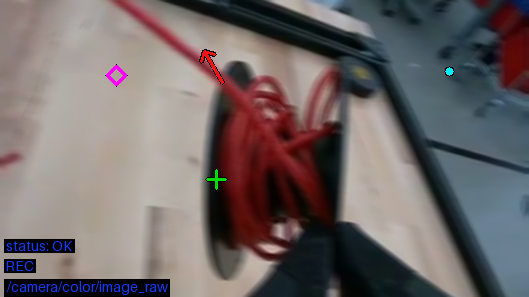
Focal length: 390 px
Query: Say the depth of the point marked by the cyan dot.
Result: approx. 3.097m
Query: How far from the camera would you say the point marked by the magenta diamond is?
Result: approx. 0.415m
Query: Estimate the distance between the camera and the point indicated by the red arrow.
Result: approx. 0.507m
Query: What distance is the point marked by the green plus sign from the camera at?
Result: approx. 0.096m
